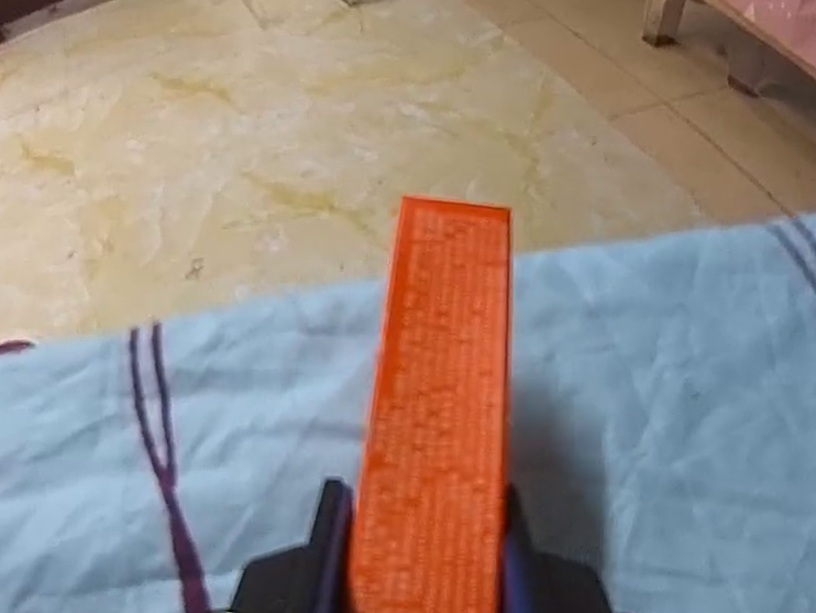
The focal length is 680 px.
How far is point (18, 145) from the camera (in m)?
1.516
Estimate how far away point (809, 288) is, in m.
0.191
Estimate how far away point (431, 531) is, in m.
0.103
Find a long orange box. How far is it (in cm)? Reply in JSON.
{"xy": [438, 415], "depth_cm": 11.3}
